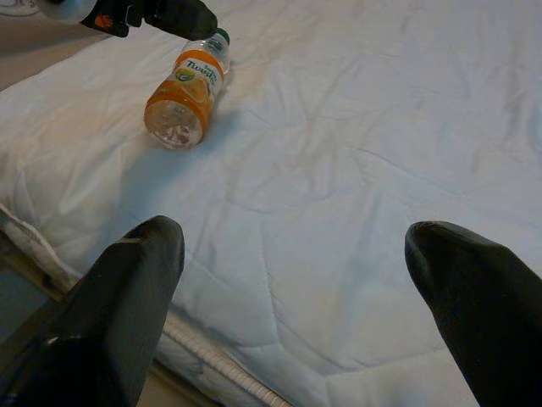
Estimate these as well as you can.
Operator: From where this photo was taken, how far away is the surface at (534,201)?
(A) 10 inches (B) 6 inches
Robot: A
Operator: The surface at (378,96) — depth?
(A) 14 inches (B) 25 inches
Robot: A
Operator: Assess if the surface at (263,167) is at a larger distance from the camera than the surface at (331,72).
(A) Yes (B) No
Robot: B
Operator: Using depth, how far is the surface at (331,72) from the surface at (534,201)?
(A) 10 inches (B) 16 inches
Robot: A
